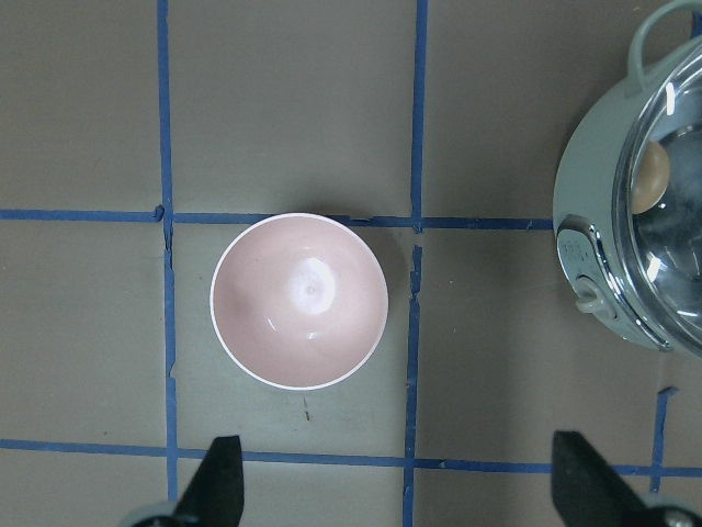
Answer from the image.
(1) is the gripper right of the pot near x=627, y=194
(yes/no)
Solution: no
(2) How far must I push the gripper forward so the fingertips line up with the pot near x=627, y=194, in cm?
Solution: 19.4 cm
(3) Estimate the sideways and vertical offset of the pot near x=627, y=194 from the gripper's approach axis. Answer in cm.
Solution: 17.4 cm to the right / 8.5 cm up
